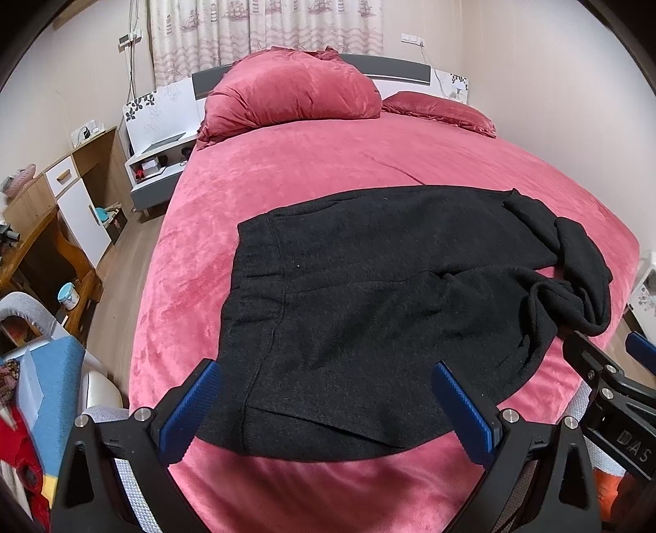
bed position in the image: x=328, y=163
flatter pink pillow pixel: x=438, y=109
